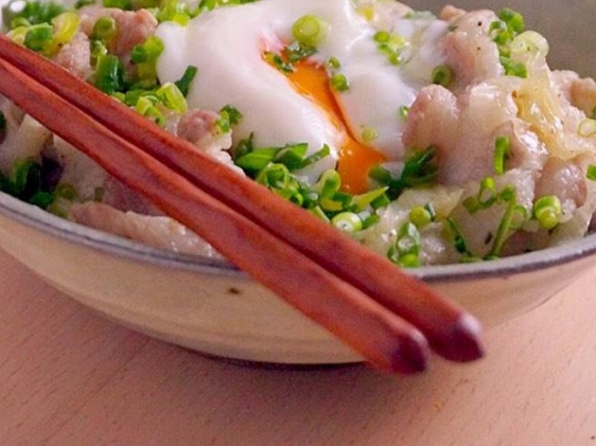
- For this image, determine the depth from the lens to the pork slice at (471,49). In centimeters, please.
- 33.8 cm.
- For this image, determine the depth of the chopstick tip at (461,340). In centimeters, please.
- 23.0 cm.
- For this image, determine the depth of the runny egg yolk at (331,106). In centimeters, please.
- 33.4 cm.
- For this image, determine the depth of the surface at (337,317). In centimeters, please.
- 23.6 cm.
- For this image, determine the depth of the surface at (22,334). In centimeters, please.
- 32.2 cm.
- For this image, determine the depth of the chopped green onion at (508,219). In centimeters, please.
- 30.3 cm.
